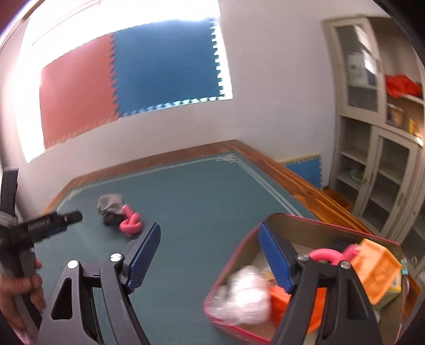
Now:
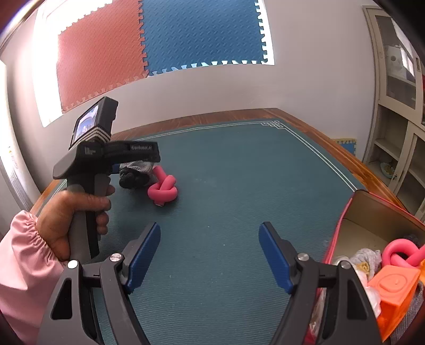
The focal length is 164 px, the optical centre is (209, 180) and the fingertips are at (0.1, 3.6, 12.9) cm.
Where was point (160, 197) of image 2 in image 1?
[129, 229]
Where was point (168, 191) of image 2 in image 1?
[135, 225]
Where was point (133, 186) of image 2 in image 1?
[108, 223]
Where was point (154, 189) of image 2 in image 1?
[124, 224]
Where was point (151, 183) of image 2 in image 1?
[121, 220]
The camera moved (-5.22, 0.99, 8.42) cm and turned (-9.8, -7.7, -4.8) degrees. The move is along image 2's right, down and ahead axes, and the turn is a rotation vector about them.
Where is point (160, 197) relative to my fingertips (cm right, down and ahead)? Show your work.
Match in image 1: (129, 229)
Lens distortion: too large to triangulate
Depth: about 23.0 cm
Right of the camera = (x - centre x) * depth / focal length = (160 - 209) * 23.0 / 164 = -6.9 cm
Down from the camera = (y - centre y) * depth / focal length = (197 - 180) * 23.0 / 164 = 2.4 cm
From the fingertips = (right, down, depth) - fingertips = (-6.9, 2.4, 23.0) - (0.1, 3.6, 12.9) = (-7.0, -1.2, 10.1) cm
Is that point where the fingertips would close? no
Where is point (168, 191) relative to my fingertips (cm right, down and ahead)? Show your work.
Match in image 1: (135, 225)
Lens distortion: too large to triangulate
Depth: about 23.7 cm
Right of the camera = (x - centre x) * depth / focal length = (168 - 209) * 23.7 / 164 = -5.9 cm
Down from the camera = (y - centre y) * depth / focal length = (191 - 180) * 23.7 / 164 = 1.6 cm
From the fingertips = (right, down, depth) - fingertips = (-5.9, 1.6, 23.7) - (0.1, 3.6, 12.9) = (-6.0, -2.0, 10.8) cm
Is that point where the fingertips would close? no
